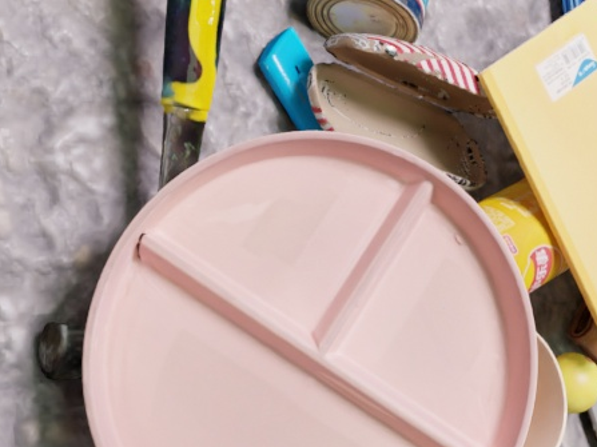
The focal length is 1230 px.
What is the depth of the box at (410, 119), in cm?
77.8
